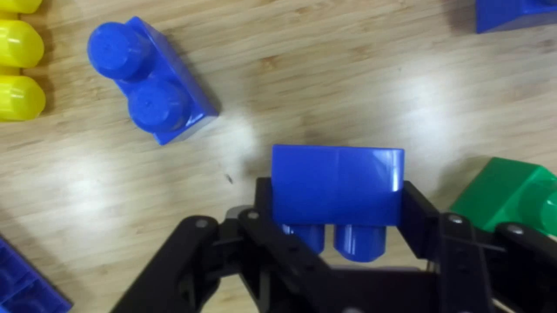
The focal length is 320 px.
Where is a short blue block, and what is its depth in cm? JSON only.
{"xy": [337, 178], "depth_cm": 15.0}
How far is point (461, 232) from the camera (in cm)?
11.4
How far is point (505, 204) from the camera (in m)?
0.174
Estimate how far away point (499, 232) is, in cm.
11.6
